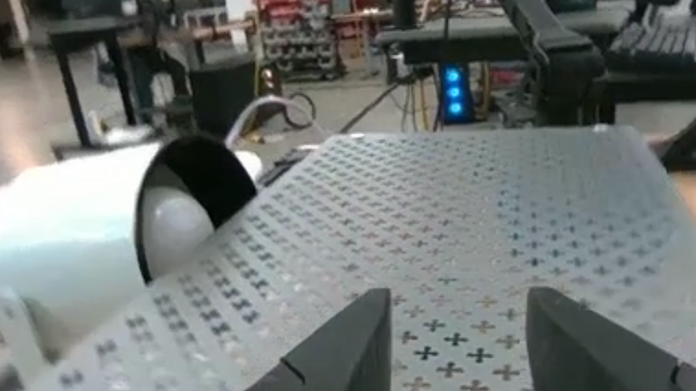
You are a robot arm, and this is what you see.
Need to know the nearer one: the point at [485, 166] or the point at [483, 263]. the point at [483, 263]
What is the distance between the point at [505, 311] and the point at [245, 333], measured point to point? Roughly is fine. Write numbers in words. eight centimetres
How big is the depth gap between the point at [37, 246] and the point at [175, 320]? Roughly is fine. Write numbers in words. eight centimetres
What's the range from the camera to the point at [505, 311]? Roughly is fine. Write numbers in words. nineteen centimetres
Compute the depth of the point at [382, 239] in camera coordinates. Roughly is fine. Write numbers in words. twenty-five centimetres
Looking at this photo, what's the depth of the point at [245, 333]? Roughly is fine. Write numbers in words. twenty centimetres
What is the direct line distance between the point at [485, 166] and the point at [382, 239]? Roughly is fine. Write numbers in words. eleven centimetres
